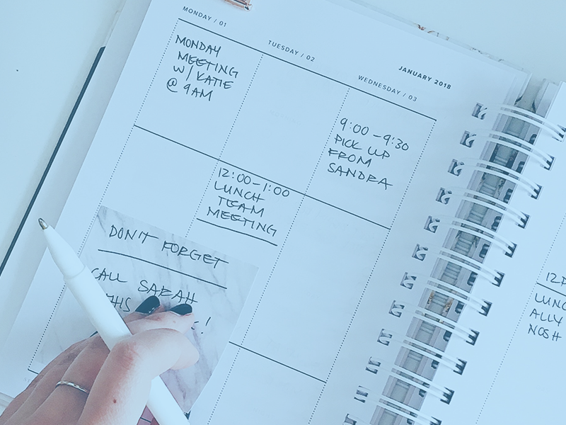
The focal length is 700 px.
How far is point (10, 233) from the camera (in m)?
0.33
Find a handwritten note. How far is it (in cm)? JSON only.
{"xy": [160, 277], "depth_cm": 31.6}
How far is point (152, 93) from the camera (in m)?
0.31
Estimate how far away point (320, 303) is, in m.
0.31
